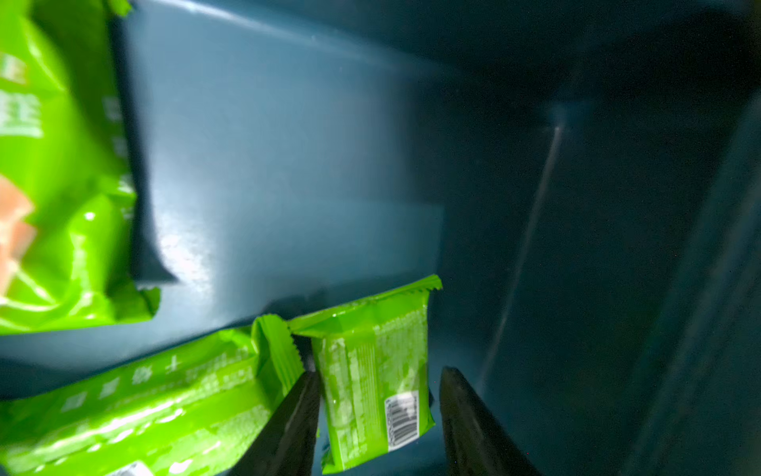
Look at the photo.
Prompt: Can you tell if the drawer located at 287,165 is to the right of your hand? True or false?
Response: False

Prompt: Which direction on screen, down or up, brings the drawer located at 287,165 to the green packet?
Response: Down

